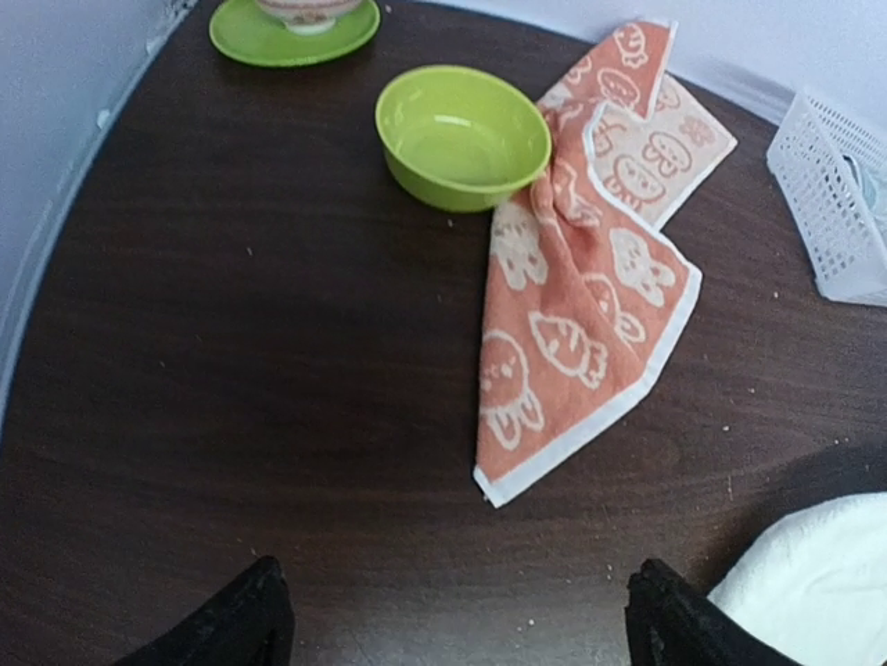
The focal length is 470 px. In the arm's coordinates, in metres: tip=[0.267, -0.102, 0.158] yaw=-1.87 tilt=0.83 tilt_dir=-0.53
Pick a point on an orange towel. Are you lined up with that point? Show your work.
Orange towel: at (592, 294)
Spot straight below the gripper: (392, 548)
Error right in the picture: about 0.122 m
Error up in the picture: about 0.156 m
Picture right, in the arm's axes = (cos(yaw), sin(yaw)) = (cos(-1.87), sin(-1.87)) = (-0.295, -0.956)
Picture up, in the arm's axes = (-sin(yaw), cos(yaw)) = (0.956, -0.295)
Move = error right * picture right + error up * picture up = 0.122 * (-0.295, -0.956) + 0.156 * (0.956, -0.295) = (0.113, -0.163) m
Target = tip + move = (0.267, -0.102) + (0.113, -0.163) = (0.380, -0.265) m
Length of the move = sqrt(0.113^2 + (-0.163)^2) = 0.198 m
Lined up (within 0.02 m)? 0.198 >= 0.02, so no
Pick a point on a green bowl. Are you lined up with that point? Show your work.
Green bowl: at (466, 142)
Spot straight below the gripper: (392, 548)
Error right in the picture: about 0.034 m
Error up in the picture: about 0.263 m
Picture right, in the arm's axes = (cos(yaw), sin(yaw)) = (cos(-1.87), sin(-1.87)) = (-0.295, -0.956)
Picture up, in the arm's axes = (-sin(yaw), cos(yaw)) = (0.956, -0.295)
Move = error right * picture right + error up * picture up = 0.034 * (-0.295, -0.956) + 0.263 * (0.956, -0.295) = (0.241, -0.110) m
Target = tip + move = (0.267, -0.102) + (0.241, -0.110) = (0.508, -0.212) m
Length of the move = sqrt(0.241^2 + (-0.110)^2) = 0.265 m
Lined up (within 0.02 m)? 0.265 >= 0.02, so no
